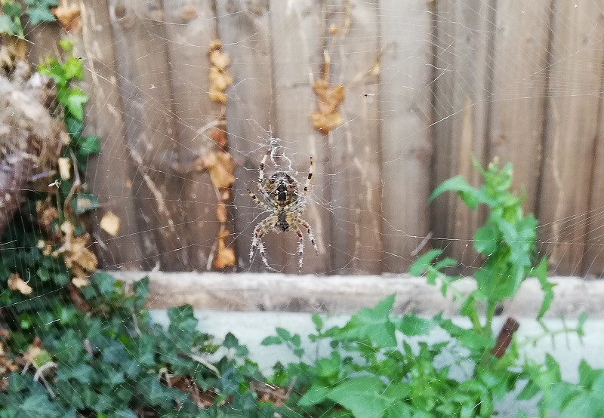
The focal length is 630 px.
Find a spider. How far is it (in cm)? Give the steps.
Pixel: (281, 209)
Edge pixels: (269, 149), (272, 269)
Apparent span = √((272 - 269)² + (269 - 149)²) = 120 px
True span ≈ 3.9 cm
Depth = focal length × true span / apparent span = 630 × 3.9 / 120 = 20.5 cm
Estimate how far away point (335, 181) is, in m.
0.19
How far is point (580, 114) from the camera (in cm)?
18.2
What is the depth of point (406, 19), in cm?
17.5
